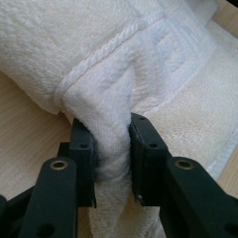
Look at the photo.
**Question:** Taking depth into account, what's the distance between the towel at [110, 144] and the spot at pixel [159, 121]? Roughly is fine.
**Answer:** 3 centimeters.

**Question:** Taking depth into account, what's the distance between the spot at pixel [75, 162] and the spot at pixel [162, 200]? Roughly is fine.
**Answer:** 3 centimeters.

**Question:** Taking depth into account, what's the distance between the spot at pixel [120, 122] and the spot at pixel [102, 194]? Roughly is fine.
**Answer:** 3 centimeters.

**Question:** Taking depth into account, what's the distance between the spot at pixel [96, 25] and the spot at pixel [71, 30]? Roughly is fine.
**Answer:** 1 centimeter.

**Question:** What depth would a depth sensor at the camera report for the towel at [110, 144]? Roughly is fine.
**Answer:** 9 centimeters.

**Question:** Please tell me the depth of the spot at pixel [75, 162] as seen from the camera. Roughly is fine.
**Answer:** 7 centimeters.

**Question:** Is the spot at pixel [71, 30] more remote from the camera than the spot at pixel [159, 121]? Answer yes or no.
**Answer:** No.

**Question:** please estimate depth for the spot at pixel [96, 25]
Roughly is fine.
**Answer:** 9 centimeters.

